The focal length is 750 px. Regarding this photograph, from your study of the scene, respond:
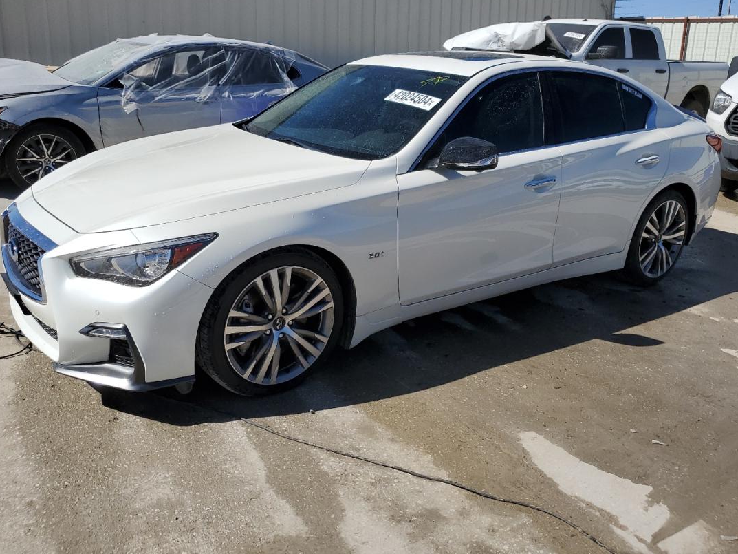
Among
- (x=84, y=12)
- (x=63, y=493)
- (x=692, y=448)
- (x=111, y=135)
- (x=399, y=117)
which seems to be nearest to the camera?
(x=63, y=493)

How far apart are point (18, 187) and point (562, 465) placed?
6494 mm

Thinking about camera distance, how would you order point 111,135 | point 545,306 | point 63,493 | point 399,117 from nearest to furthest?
point 63,493, point 399,117, point 545,306, point 111,135

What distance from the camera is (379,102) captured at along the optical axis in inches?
169

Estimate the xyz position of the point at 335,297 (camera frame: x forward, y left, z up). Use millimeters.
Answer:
(3660, 165, -100)

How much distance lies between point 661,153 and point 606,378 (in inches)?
71.9

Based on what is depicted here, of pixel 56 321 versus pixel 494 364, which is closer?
pixel 56 321

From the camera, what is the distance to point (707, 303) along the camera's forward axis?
17.2 feet

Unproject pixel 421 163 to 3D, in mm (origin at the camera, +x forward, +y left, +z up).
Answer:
(3869, -275, 591)

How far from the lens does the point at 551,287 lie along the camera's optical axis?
541 cm

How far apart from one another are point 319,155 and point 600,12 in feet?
59.8

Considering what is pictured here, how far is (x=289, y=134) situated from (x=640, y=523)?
2.77m

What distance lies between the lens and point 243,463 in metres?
3.12

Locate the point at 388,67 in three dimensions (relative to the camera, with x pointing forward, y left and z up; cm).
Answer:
(464, -12, 131)

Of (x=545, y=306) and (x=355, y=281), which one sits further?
(x=545, y=306)

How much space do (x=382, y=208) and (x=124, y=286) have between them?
128cm

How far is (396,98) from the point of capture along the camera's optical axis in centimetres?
425

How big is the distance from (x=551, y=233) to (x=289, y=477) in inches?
89.2

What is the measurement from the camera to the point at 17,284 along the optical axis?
3532mm

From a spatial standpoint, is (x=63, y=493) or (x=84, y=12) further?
(x=84, y=12)

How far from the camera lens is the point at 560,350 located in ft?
14.3

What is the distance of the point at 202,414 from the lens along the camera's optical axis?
137 inches

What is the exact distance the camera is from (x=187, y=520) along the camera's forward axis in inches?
109
